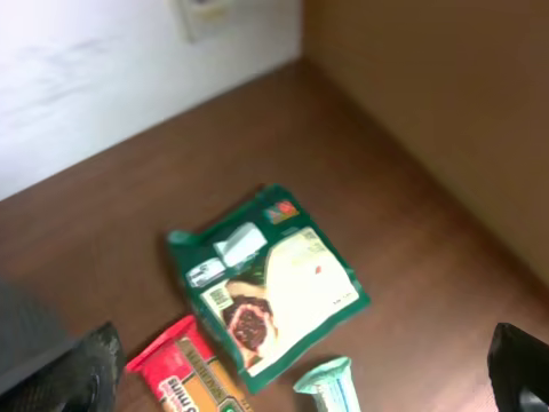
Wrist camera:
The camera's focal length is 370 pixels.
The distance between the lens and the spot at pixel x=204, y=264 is 501 millimeters.
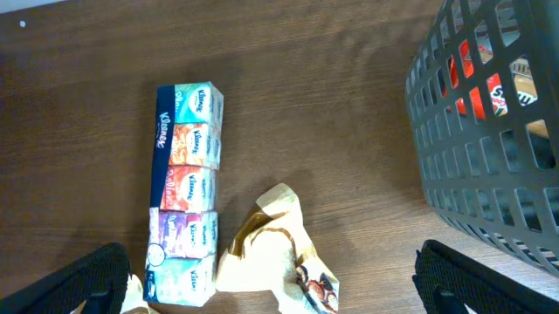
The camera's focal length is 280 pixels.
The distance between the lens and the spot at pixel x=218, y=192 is 395 millimeters.
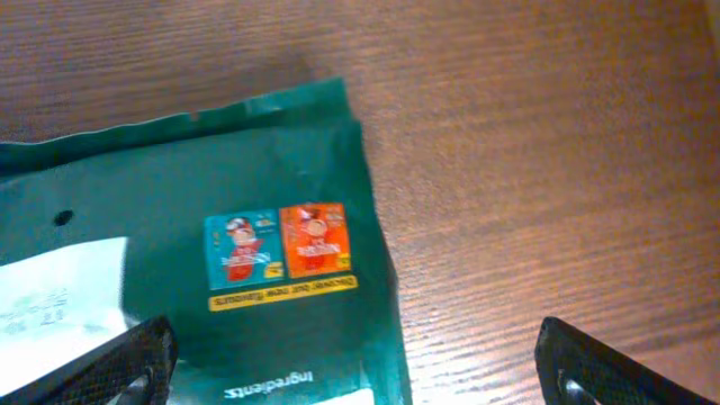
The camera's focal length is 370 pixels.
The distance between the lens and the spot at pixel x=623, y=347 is 193 millimeters.
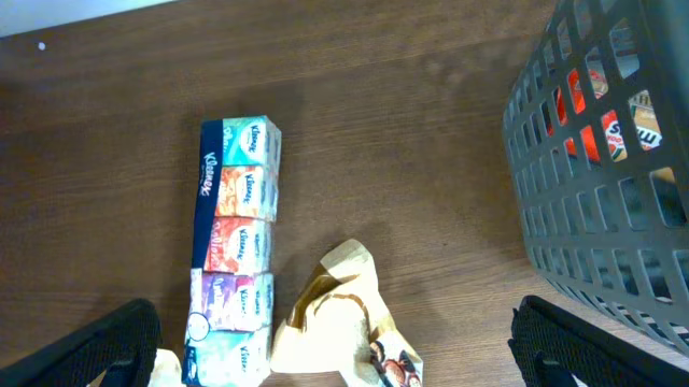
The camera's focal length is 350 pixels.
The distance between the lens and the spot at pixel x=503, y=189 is 385 millimeters.
